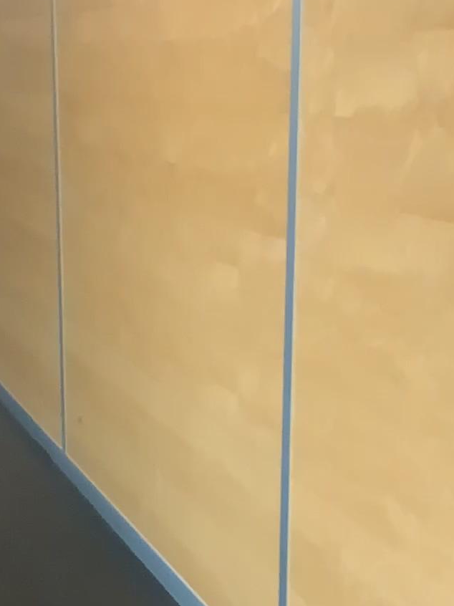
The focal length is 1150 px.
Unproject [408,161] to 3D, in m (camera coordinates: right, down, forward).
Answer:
(0.30, -0.23, 1.93)

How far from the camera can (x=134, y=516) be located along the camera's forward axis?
3.38m

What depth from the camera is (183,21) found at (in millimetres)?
2736

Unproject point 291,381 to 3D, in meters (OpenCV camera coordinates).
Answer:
(0.13, 0.16, 2.38)

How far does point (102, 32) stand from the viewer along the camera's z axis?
10.7ft

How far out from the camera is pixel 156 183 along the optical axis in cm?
298

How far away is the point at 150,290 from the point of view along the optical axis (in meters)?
3.08

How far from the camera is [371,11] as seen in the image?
6.57ft

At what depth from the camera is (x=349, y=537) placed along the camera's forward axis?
2.21 m

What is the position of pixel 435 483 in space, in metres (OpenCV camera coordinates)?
(0.34, 0.30, 1.94)

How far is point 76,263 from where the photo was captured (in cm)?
367

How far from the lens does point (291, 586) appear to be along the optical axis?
2460 millimetres
